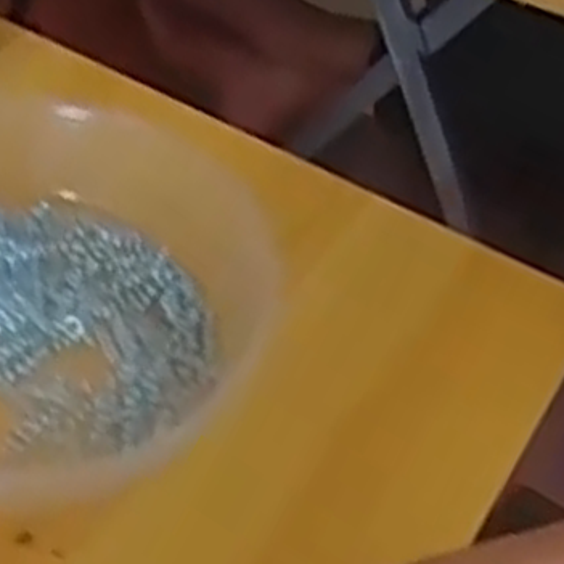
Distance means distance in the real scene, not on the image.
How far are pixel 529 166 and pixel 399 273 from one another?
74.9cm

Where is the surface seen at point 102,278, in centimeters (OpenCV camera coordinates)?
(-7.1, -0.1, 47.1)

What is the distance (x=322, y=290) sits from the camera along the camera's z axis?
54.6cm

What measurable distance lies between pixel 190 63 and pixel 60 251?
0.77 m

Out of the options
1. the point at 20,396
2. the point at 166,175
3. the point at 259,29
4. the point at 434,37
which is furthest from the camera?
the point at 259,29

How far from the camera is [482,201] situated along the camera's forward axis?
1315 mm

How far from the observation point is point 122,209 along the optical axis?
0.49m

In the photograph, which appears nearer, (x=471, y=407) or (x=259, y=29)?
(x=471, y=407)

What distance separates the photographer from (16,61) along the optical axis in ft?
1.91

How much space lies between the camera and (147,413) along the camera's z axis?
42.6 cm

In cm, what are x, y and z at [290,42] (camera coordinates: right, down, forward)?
(0.8, -22.7, 113.6)

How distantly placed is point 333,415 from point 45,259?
15.7 cm

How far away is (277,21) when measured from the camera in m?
1.17

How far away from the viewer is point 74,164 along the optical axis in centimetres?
49.1

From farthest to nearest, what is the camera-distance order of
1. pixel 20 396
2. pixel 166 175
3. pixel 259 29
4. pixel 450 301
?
pixel 259 29
pixel 450 301
pixel 166 175
pixel 20 396

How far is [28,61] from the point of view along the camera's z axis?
58.0 cm

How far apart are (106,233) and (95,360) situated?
0.07 m

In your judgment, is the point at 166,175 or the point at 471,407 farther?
the point at 471,407

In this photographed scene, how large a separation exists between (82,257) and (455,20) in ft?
1.96

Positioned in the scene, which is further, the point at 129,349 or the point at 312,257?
the point at 312,257

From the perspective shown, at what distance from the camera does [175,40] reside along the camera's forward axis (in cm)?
120.2

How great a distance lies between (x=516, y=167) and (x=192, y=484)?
79.4 centimetres

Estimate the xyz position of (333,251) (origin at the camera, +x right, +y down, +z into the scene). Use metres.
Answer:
(0.023, -0.014, 0.548)
